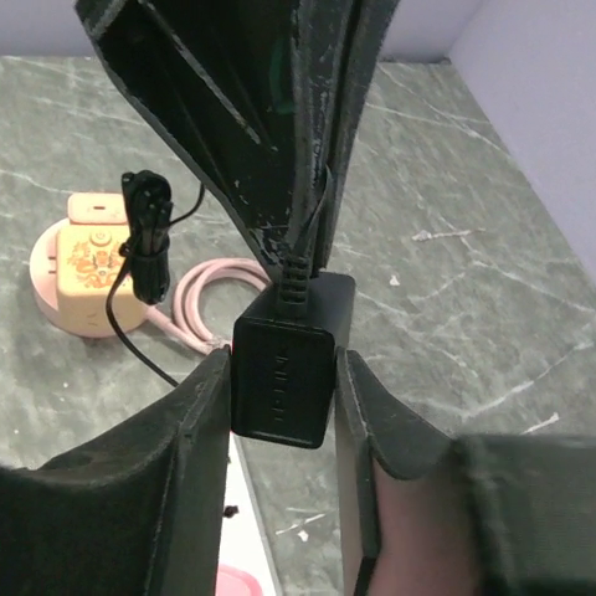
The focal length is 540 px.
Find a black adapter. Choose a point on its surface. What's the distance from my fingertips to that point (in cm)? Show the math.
Where the fingertips would meet: pixel (288, 363), depth ≈ 14.9 cm
Black adapter: pixel (286, 348), depth ≈ 13.4 cm
Ahead = object depth - fingertip depth = 13.4 - 14.9 = -1.5 cm
Right of the fingertips ≈ 0.0 cm
Down from the fingertips ≈ -0.6 cm
Total distance = √(ahead² + right² + down²) = √((-1.5)² + 0.0² + (-0.6)²) = 1.6 cm
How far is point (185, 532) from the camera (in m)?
0.08
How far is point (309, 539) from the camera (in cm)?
40.0
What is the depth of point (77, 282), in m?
0.35
